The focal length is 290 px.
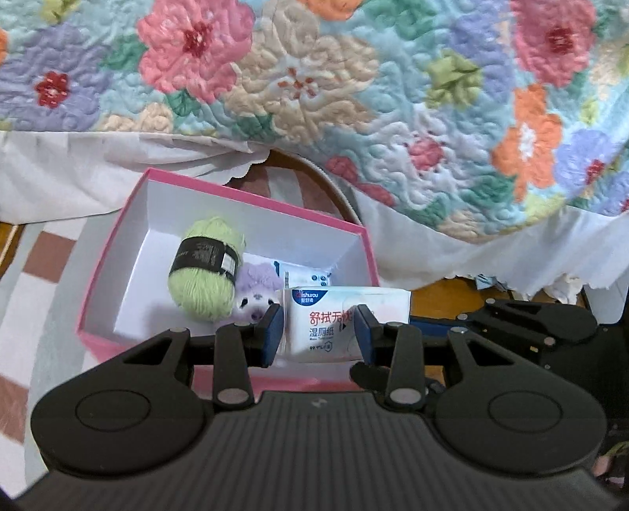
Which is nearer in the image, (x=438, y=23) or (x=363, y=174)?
(x=438, y=23)

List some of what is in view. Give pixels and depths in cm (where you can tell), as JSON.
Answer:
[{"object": "checkered rug", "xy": [34, 275]}, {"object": "open pink box", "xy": [113, 243], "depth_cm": 22.8}, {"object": "small white packet", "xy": [310, 277], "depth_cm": 40.6}, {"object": "purple plush toy", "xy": [257, 287], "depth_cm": 34.1}, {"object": "floral quilt", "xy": [353, 78], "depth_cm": 24.0}, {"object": "green yarn ball", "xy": [204, 274], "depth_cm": 28.5}]

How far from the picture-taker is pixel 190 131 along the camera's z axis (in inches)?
12.75

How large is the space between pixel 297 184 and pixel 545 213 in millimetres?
375

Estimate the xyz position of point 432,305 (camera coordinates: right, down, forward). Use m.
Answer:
(0.228, 0.098, 0.531)

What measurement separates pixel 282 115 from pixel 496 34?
24.5 cm

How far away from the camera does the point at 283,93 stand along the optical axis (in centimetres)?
27.0

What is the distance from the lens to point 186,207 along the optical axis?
1.078 feet

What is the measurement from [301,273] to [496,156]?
11.45 inches

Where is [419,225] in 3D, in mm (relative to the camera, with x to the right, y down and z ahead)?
(141, -40, 378)

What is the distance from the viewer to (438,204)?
1.134 feet

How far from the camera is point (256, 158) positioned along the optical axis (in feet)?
1.260

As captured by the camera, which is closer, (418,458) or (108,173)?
(418,458)

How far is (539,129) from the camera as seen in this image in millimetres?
295

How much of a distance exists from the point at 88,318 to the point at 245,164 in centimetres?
29.0

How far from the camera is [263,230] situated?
36.9cm

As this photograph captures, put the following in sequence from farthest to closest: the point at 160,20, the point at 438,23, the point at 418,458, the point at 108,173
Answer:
the point at 108,173, the point at 160,20, the point at 438,23, the point at 418,458

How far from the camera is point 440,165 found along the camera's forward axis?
0.308 metres
